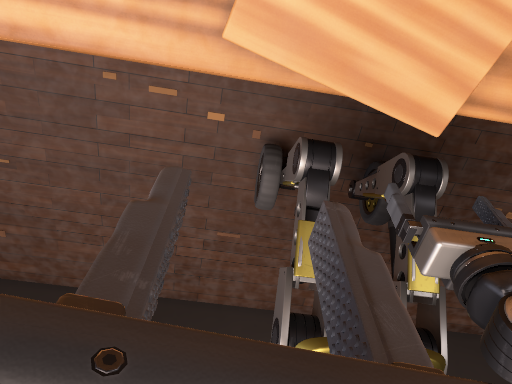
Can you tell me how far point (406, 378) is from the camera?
66mm

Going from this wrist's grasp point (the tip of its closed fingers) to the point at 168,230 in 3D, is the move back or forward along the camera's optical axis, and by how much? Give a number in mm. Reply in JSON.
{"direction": "back", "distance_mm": 44}

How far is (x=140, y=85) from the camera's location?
122.9 cm

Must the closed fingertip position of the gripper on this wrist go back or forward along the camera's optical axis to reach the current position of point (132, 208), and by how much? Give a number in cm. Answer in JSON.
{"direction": "back", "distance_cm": 4.0}

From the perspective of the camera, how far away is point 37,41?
41.0 cm

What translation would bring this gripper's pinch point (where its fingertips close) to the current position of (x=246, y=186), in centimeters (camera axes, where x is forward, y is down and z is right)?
(127.0, -2.5, -3.2)

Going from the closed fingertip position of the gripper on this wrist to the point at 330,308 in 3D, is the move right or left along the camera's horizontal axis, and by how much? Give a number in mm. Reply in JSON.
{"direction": "right", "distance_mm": 23}

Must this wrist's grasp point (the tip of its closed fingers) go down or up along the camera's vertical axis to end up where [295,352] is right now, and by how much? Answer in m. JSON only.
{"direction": "down", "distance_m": 0.020}

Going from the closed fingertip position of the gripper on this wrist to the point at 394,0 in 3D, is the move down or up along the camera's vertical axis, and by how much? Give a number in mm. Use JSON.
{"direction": "up", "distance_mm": 176}

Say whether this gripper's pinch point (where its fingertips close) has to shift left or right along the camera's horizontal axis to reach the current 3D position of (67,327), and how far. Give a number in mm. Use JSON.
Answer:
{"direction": "left", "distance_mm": 26}

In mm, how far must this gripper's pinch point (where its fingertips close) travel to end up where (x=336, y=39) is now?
280

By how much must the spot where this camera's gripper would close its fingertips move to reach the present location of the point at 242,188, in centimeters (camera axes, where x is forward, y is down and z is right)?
(127.5, -1.8, -4.6)

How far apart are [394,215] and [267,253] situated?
114.6 cm

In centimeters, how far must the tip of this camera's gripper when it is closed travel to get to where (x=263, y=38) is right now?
27.0

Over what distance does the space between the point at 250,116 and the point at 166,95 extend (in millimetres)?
267

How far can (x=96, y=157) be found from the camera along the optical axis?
4.476 feet

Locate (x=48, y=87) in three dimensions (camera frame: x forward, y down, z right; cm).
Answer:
(123.4, -31.9, -63.3)

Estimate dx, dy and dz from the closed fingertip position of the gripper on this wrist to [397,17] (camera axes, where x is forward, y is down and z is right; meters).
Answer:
(0.214, -0.164, 0.130)

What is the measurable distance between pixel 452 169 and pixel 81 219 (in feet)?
4.389

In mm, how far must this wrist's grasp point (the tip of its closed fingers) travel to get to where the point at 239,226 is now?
1374
